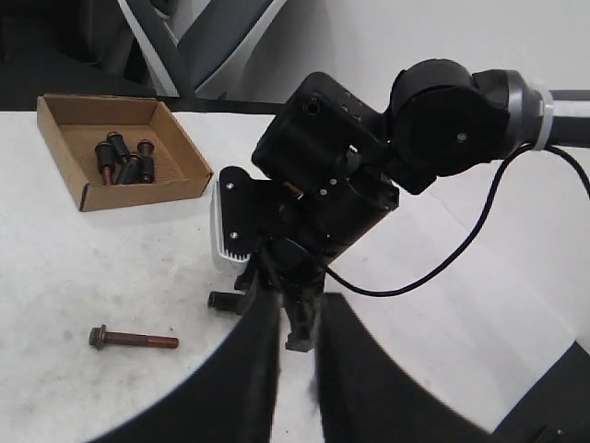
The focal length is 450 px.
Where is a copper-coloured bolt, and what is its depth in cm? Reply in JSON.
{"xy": [134, 341], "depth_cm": 39.4}
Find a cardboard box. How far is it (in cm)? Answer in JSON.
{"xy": [139, 192], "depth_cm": 50.9}
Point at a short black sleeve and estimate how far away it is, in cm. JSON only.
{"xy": [221, 301], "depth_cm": 45.9}
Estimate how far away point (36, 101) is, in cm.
57.8
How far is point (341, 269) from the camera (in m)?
0.600
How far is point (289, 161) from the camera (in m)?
0.308
